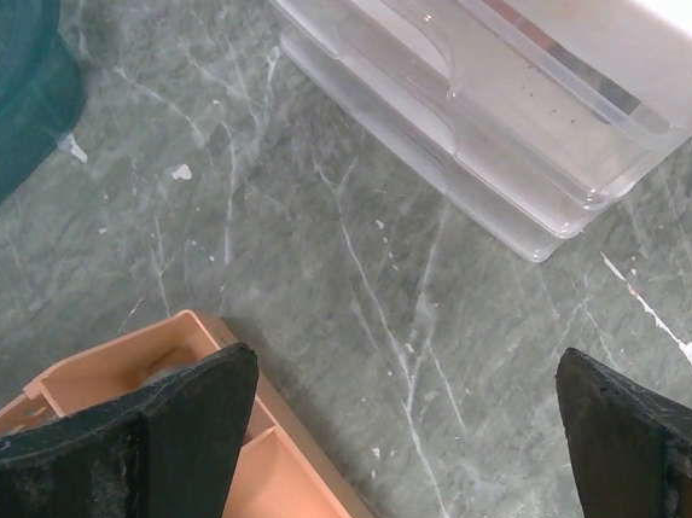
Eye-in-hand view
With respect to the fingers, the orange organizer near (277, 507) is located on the left.
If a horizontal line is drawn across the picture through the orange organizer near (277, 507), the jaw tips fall above it.
